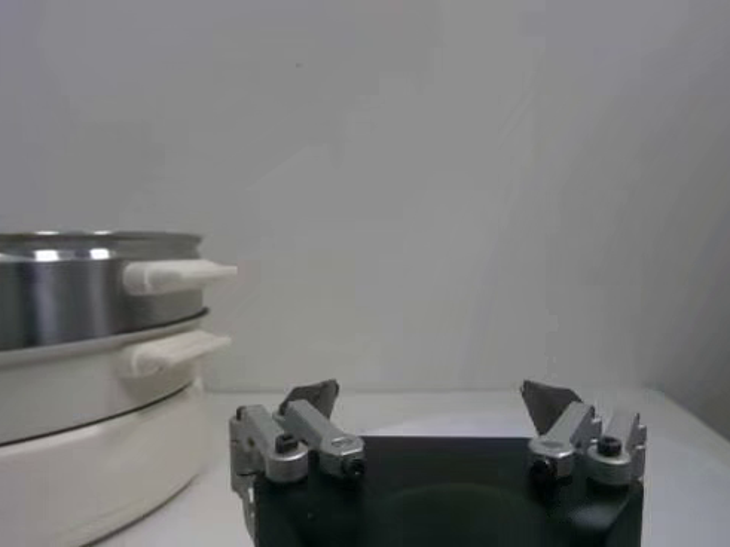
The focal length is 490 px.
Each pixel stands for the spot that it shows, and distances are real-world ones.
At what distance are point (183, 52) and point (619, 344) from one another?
74.8 centimetres

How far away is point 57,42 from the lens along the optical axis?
2.519ft

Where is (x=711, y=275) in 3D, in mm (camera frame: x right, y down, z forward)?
(475, 3, 624)

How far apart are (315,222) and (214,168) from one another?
0.169m

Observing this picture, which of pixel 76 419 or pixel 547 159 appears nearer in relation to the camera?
pixel 76 419

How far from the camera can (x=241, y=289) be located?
0.726 meters

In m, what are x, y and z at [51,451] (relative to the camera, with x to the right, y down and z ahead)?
(-0.204, 0.116, 0.334)

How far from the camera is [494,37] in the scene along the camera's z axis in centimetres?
64.5

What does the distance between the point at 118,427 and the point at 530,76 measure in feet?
2.019

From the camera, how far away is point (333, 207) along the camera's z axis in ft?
2.285

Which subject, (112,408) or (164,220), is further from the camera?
(164,220)

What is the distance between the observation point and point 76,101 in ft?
2.506

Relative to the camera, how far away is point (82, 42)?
76.0 cm

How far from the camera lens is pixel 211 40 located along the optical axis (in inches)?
28.35

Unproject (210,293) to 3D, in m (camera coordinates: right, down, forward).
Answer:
(-0.225, 0.029, 0.735)

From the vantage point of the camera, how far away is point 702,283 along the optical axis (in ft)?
2.056

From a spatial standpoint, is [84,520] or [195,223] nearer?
[84,520]

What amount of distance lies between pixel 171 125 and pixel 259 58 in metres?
0.162

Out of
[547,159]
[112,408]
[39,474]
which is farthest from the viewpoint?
[547,159]

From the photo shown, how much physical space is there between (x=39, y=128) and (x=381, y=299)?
581 millimetres

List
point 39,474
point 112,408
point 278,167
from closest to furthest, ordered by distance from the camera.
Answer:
1. point 39,474
2. point 112,408
3. point 278,167

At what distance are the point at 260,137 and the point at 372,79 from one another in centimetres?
17.9

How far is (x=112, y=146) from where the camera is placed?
0.757m
